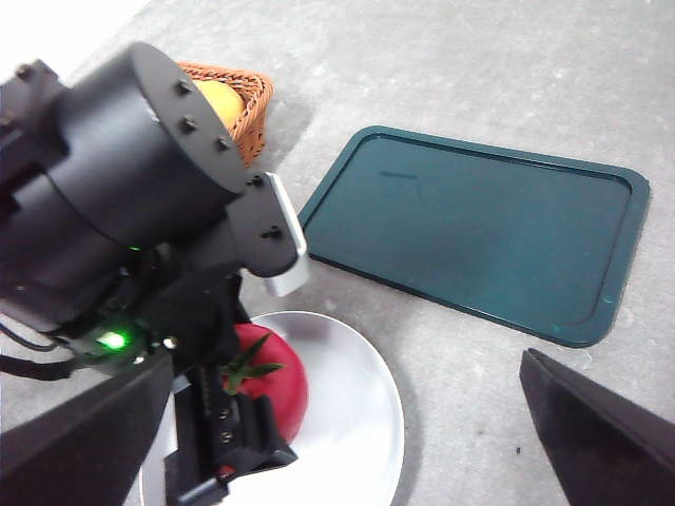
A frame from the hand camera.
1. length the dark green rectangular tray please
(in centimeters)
27 centimetres
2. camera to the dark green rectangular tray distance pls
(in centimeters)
39 centimetres
